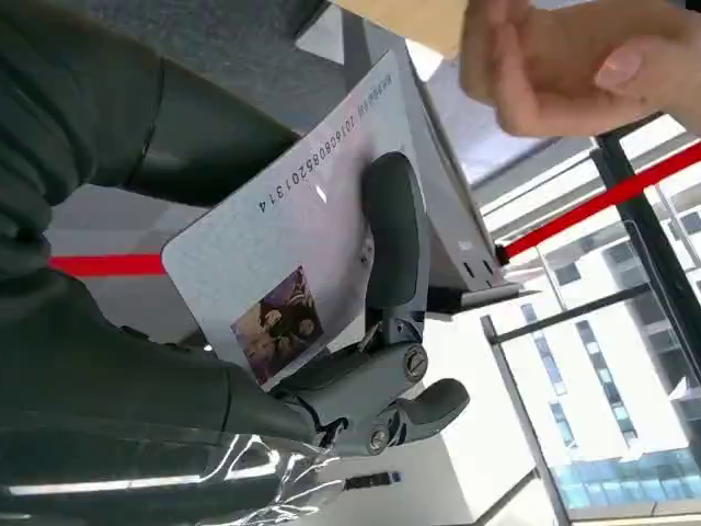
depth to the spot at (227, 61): 63.5 in
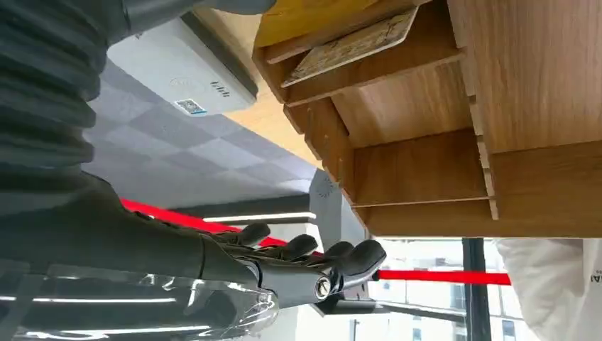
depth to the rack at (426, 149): 9.0 in
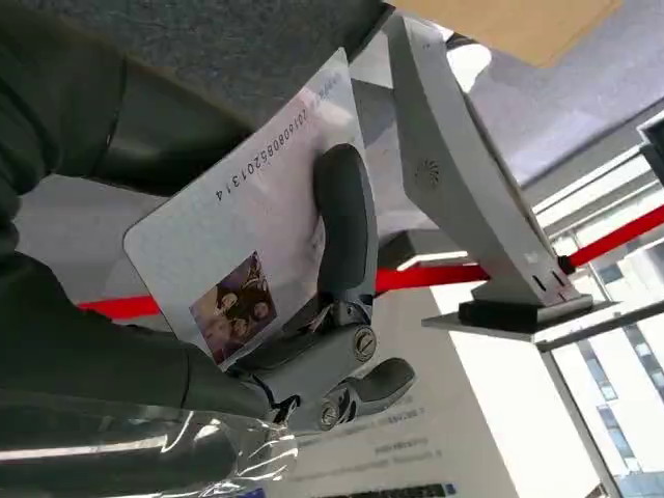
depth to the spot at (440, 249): 143.8 in
